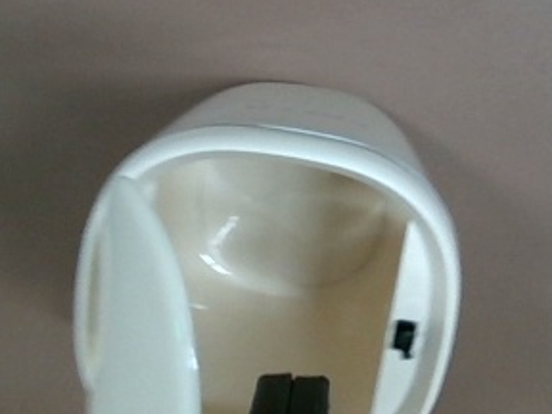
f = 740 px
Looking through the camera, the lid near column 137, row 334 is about 253 millimetres away.
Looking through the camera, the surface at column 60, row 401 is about 430 millimetres away.
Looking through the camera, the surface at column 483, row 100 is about 351 millimetres away.
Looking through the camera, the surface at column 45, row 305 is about 410 millimetres away.
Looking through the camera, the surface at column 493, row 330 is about 393 millimetres away.
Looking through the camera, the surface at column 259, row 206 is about 369 millimetres away.
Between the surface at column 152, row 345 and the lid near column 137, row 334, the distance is 6 millimetres.
